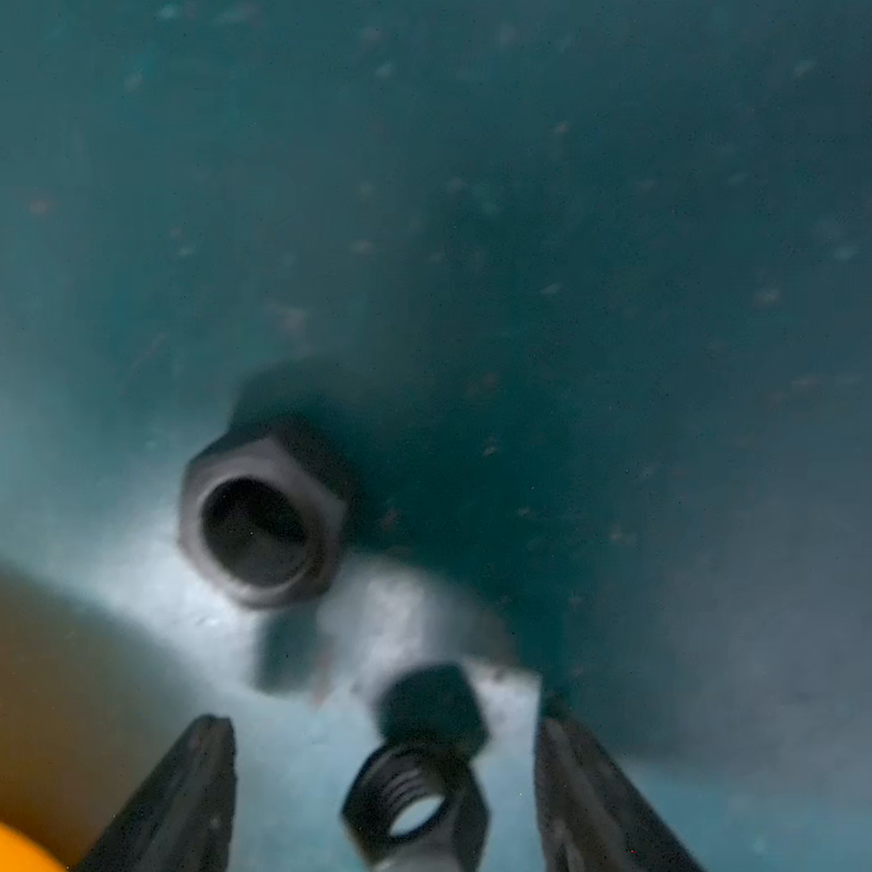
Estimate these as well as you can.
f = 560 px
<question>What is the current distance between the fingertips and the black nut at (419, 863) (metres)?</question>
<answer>about 0.016 metres</answer>
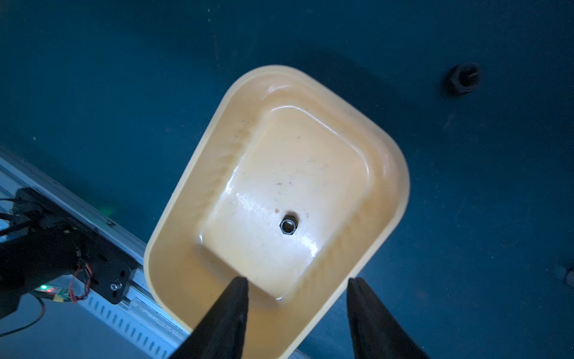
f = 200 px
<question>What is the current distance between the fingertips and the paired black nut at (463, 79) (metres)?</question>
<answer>about 0.230 metres</answer>
